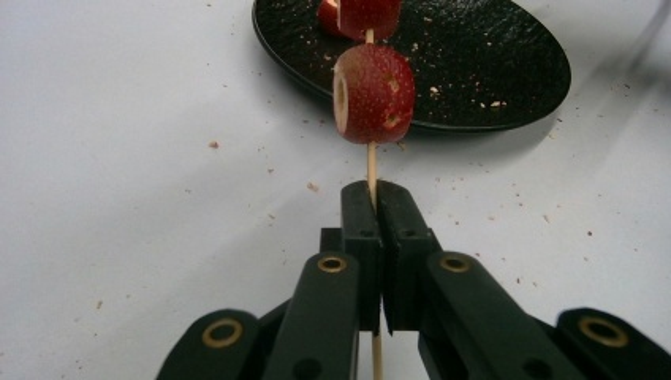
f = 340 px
Measured from the camera, pixel 382,285 is 83 mm away.
Relative to the camera, pixel 144,45 is deeper than pixel 530,263 by 60 mm.
Pixel 429,220 is at a depth of 160 mm.
By my estimate, pixel 443,168 is 182 mm from the camera.
The z-distance from the camera to pixel 535,279 is 148 mm.
Pixel 32,146 is at a depth of 157 mm.
